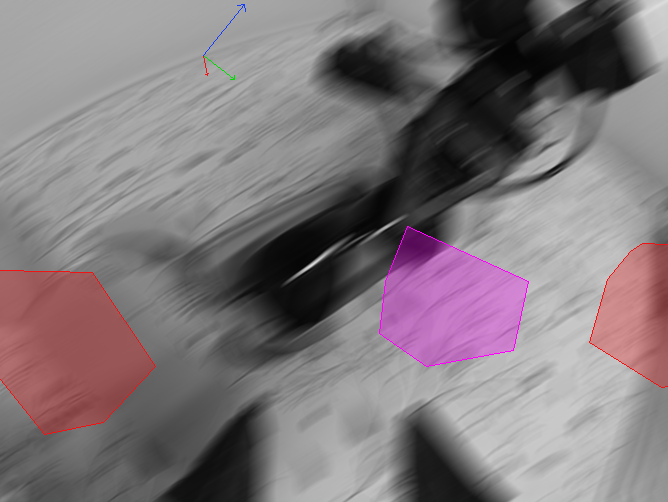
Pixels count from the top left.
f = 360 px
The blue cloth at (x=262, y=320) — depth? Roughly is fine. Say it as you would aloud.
twenty-one centimetres
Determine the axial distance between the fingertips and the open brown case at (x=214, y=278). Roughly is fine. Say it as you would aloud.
fourteen centimetres
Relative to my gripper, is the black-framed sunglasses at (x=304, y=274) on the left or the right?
left
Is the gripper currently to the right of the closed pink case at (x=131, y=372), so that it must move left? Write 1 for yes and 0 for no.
1
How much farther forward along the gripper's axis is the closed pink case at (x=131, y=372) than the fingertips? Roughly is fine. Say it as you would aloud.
seven centimetres
